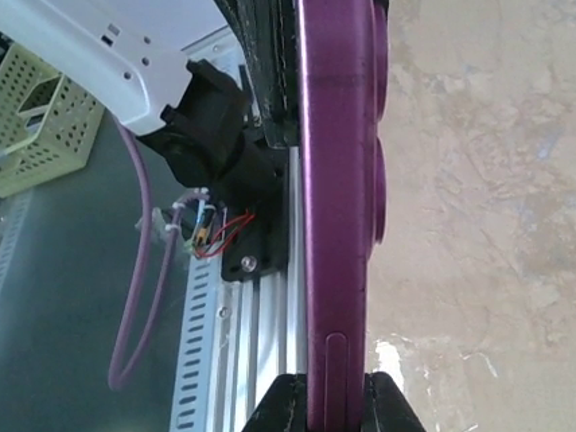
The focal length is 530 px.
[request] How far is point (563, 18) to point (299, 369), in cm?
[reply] 38 centimeters
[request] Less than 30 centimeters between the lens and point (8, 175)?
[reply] no
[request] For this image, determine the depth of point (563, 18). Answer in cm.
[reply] 44 centimeters
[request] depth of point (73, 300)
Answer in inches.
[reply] 25 inches
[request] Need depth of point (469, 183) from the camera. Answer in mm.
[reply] 415 millimeters
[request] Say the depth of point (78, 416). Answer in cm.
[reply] 54 centimeters
